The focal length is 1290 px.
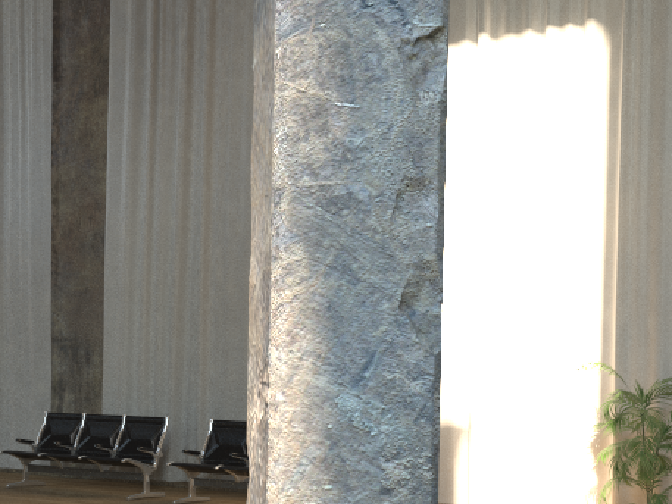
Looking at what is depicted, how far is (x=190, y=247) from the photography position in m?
14.3

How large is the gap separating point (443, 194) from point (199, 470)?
1045 cm

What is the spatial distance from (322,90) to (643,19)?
9.74 metres

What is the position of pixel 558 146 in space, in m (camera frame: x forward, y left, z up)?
(11.97, -1.97, 0.92)

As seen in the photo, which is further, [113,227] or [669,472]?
[113,227]

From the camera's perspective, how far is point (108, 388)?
48.3 feet

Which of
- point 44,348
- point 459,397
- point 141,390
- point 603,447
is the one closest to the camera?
point 603,447

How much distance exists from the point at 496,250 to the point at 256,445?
9882 millimetres

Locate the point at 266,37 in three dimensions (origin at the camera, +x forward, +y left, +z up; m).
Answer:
(2.53, 0.13, 0.40)

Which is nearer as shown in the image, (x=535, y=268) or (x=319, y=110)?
(x=319, y=110)

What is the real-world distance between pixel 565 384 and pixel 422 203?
951 centimetres

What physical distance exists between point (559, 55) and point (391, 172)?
9.94 metres

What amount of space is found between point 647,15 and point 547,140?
131cm

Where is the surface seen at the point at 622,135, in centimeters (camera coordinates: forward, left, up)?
(1156, -245, 97)

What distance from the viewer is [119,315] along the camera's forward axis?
48.2ft

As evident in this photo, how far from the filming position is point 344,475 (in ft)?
7.76

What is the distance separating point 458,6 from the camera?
498 inches

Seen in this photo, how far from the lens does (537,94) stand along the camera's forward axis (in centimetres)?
1218

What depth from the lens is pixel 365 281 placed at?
241cm

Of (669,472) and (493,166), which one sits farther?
(493,166)

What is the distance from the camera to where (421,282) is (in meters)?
2.45

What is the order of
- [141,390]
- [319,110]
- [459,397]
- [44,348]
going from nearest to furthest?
[319,110], [459,397], [141,390], [44,348]

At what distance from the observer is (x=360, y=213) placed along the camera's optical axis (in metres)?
2.41
